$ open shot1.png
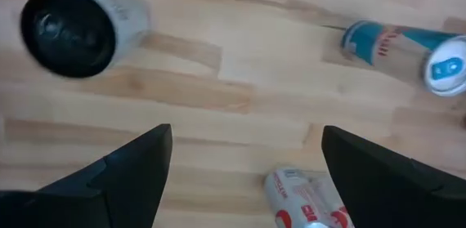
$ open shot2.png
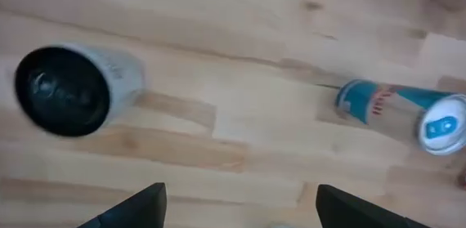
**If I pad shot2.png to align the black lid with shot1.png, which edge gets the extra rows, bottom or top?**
Bottom

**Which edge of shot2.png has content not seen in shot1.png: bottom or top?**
Top

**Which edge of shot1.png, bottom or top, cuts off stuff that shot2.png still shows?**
Top

